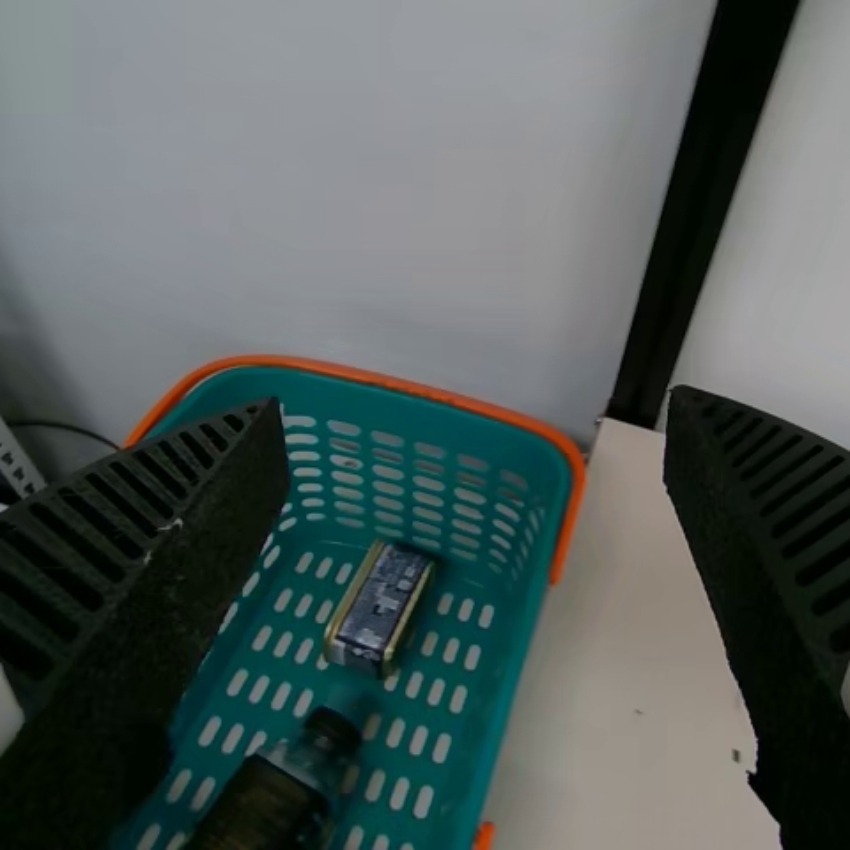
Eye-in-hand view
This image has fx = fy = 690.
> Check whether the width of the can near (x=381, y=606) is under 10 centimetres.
Yep
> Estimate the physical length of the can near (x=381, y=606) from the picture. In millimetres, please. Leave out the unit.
98
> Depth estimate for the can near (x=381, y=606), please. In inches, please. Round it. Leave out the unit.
20
